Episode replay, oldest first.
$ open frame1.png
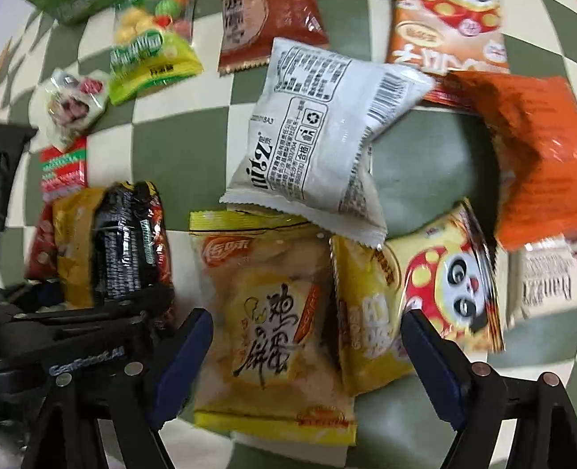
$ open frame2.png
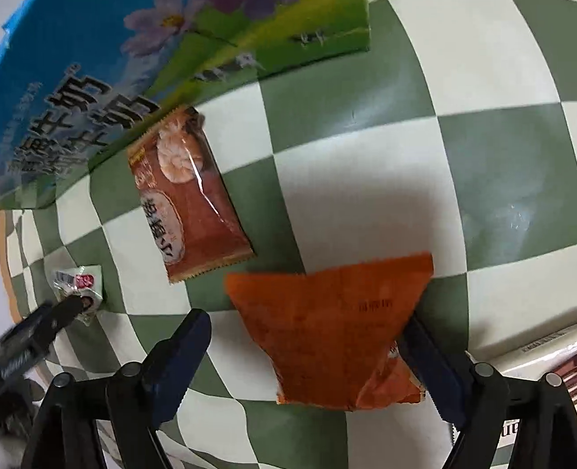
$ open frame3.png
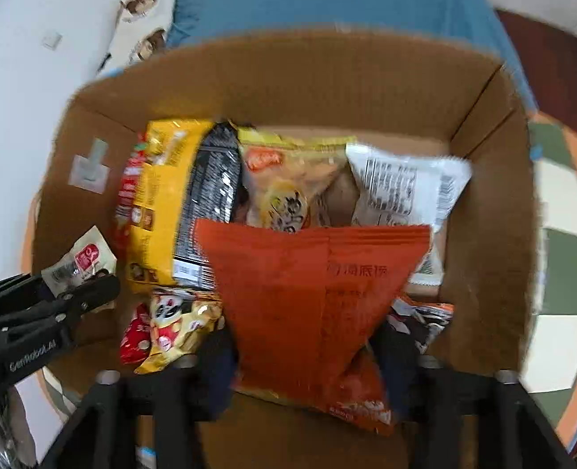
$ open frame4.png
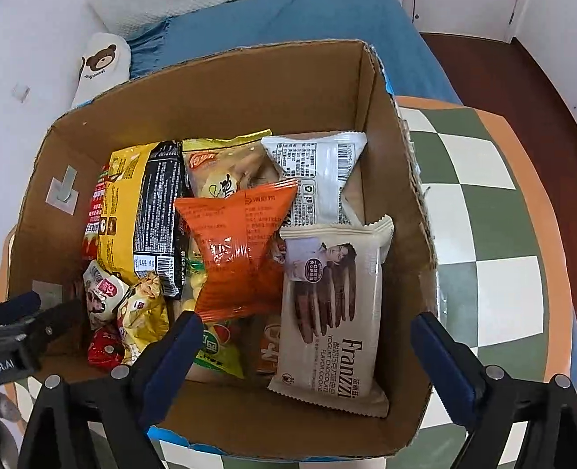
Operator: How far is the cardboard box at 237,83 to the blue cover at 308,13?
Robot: approximately 1.002 m
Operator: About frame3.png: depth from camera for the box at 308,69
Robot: approximately 0.144 m
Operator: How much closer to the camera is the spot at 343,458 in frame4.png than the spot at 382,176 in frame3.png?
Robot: 0.067 m
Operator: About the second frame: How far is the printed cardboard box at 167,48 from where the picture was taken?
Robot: approximately 0.082 m
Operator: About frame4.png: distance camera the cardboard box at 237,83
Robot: approximately 0.195 m
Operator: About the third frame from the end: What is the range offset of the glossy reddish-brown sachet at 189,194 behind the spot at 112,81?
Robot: approximately 0.067 m
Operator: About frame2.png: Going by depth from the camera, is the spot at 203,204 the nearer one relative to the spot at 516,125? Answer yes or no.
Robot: no
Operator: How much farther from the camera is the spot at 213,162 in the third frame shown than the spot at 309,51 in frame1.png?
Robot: 0.087 m
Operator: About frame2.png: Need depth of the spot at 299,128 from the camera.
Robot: approximately 0.134 m
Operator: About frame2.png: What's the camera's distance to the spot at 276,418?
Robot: approximately 0.173 m
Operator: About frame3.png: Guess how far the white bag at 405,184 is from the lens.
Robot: approximately 0.151 m
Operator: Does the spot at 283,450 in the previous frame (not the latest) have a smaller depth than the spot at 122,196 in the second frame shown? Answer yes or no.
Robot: yes
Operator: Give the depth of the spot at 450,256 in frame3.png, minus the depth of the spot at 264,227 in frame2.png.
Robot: 0.025 m
